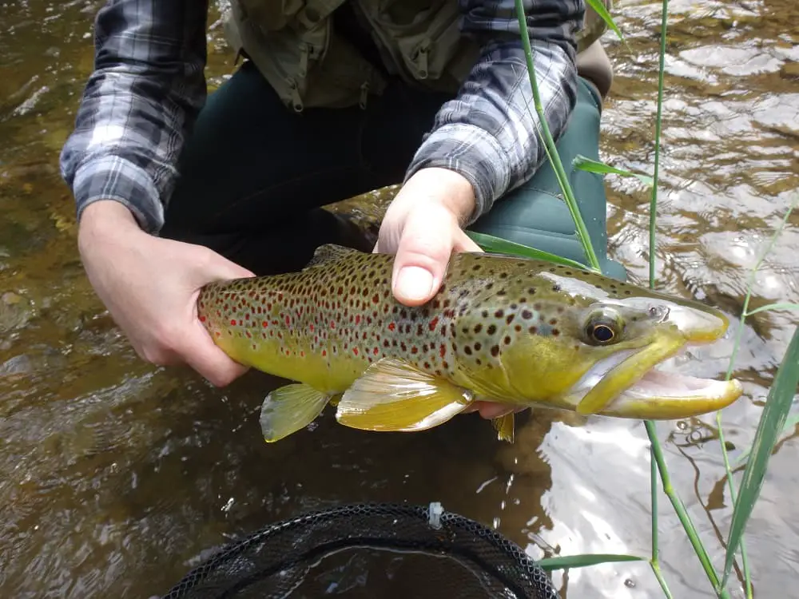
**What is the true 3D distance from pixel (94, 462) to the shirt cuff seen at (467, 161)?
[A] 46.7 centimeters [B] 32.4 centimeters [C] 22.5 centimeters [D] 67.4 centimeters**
A

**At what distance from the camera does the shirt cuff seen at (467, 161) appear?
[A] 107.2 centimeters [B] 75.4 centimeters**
B

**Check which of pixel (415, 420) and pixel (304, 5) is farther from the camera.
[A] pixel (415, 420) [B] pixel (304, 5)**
B

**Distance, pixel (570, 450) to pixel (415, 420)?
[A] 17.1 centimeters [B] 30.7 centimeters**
B

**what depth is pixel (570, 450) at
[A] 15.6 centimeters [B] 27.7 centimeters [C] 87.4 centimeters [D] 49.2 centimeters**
C

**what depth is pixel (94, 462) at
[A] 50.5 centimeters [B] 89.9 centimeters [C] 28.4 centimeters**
B

